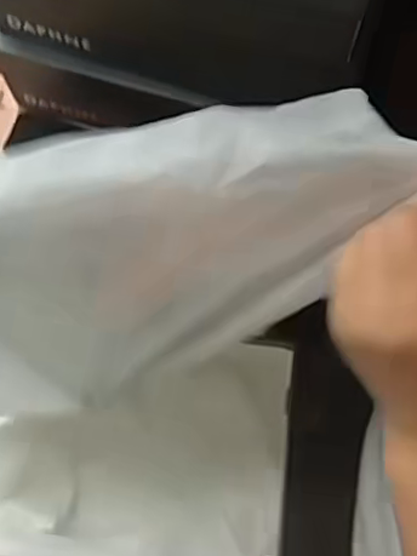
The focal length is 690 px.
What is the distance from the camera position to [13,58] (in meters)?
0.57

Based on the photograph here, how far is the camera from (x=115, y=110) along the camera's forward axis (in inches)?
22.80

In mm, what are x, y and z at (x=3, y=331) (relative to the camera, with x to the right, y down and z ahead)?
(-110, 26, 385)

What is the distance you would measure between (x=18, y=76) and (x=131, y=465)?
1.097 feet

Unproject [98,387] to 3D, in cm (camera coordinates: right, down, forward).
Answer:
(-6.0, 5.8, 39.9)

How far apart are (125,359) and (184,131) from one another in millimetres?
132

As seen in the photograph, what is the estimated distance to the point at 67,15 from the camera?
1.618 ft

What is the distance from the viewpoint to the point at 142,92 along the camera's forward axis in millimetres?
549

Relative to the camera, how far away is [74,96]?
58.5 centimetres

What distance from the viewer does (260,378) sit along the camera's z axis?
0.53 meters

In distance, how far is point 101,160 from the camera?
0.34m

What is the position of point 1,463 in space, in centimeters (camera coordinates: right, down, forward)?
(-14.2, 12.5, 50.9)

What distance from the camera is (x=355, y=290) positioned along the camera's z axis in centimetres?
30.6

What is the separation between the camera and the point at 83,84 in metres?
0.56

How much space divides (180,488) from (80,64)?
0.33 metres

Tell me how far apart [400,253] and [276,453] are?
27.1 centimetres
